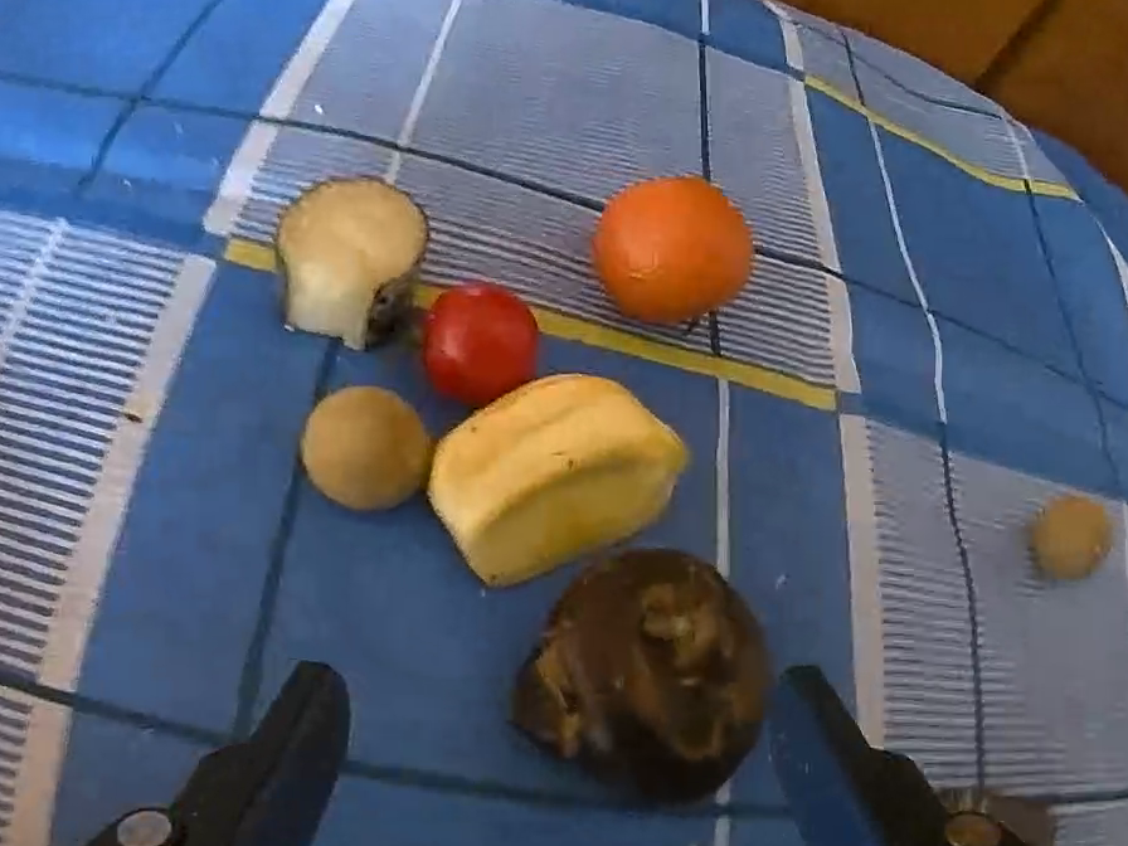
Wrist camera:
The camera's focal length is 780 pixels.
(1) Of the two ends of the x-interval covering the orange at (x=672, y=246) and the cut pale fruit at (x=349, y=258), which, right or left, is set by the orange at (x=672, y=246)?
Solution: right
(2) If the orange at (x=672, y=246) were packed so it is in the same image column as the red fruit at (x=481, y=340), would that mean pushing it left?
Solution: yes
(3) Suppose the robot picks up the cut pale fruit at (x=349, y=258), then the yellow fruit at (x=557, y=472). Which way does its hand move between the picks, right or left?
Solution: right
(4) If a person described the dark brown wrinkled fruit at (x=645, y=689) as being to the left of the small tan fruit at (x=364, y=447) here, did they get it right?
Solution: no
